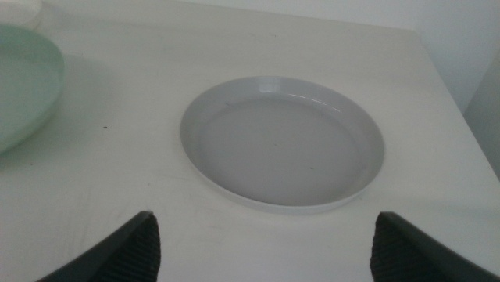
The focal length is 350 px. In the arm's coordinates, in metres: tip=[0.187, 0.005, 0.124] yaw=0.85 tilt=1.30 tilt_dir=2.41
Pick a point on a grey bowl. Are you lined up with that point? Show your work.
Grey bowl: pixel (282, 145)
Going straight down, the gripper lands: below the picture
Error right in the picture: about 0.028 m
Error up in the picture: about 0.187 m
Picture right, in the arm's axes = (cos(yaw), sin(yaw)) = (cos(0.85), sin(0.85)) = (0.660, 0.751)
Picture up, in the arm's axes = (-sin(yaw), cos(yaw)) = (-0.751, 0.660)
Move = error right * picture right + error up * picture up = 0.028 * (0.660, 0.751) + 0.187 * (-0.751, 0.660) = (-0.122, 0.144) m
Goal = tip + move = (0.187, 0.005) + (-0.122, 0.144) = (0.065, 0.149) m
Distance to move = sqrt((-0.122)^2 + 0.144^2) = 0.189 m
Lined up (within 0.02 m)? 0.189 >= 0.02, so no
